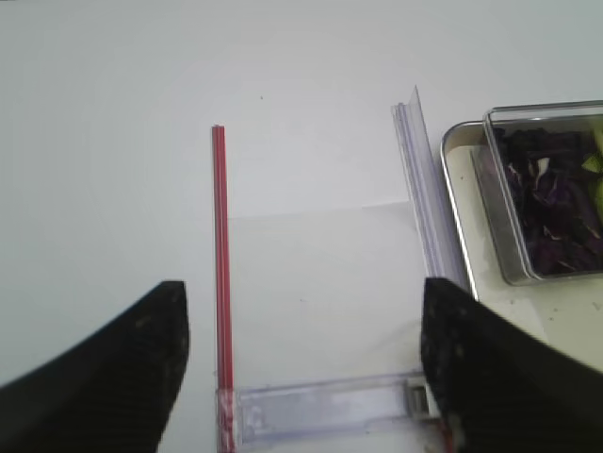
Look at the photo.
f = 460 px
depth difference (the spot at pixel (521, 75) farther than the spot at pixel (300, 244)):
2.6 in
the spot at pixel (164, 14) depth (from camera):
17.4 in
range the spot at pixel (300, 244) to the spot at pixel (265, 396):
4.4 in
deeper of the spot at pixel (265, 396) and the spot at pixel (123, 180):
the spot at pixel (123, 180)
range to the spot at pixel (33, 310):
13.4 in
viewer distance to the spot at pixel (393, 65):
16.9 in
